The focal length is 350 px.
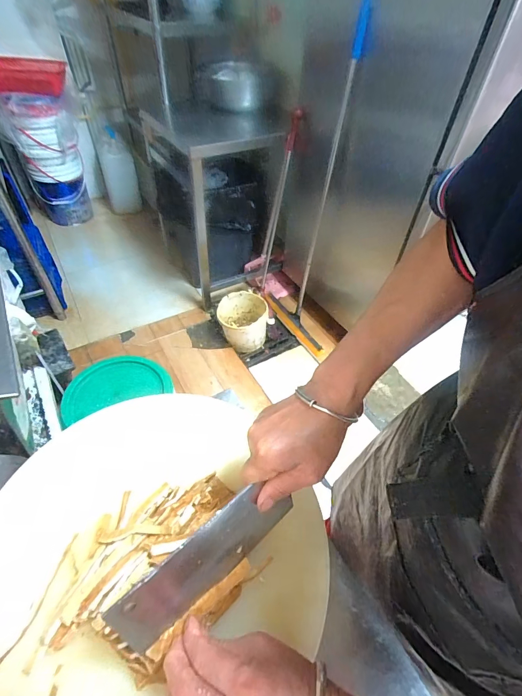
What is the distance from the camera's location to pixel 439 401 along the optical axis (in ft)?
1.159

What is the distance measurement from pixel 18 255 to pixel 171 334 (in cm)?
74.9

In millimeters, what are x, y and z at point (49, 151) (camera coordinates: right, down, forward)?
(-1277, -1186, 2121)

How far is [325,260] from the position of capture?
1.829 m

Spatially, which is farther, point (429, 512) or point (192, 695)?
point (429, 512)

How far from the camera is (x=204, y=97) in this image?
1638 mm

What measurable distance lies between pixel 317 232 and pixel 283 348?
2.055ft

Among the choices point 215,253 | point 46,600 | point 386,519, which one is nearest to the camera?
point 46,600

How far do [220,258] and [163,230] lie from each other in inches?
13.87

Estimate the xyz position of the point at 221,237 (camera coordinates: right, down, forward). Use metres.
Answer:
(-0.213, -0.602, 1.905)

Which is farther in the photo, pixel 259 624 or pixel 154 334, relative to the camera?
pixel 154 334

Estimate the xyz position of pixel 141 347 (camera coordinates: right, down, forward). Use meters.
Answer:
(-0.581, -0.001, 1.707)

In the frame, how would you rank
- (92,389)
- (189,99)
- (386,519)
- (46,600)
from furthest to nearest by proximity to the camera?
(189,99) > (92,389) > (386,519) > (46,600)

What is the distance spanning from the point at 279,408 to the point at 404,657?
282mm

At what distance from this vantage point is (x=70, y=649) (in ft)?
1.025

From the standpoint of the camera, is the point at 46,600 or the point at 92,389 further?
the point at 92,389

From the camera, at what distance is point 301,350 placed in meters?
1.720

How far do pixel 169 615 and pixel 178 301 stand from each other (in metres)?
1.711

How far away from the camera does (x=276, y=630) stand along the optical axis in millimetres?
331

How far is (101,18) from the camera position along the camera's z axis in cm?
207.1

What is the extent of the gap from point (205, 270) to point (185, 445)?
1.462 metres

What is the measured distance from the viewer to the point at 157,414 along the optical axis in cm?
48.0

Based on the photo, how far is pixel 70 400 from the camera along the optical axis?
993mm
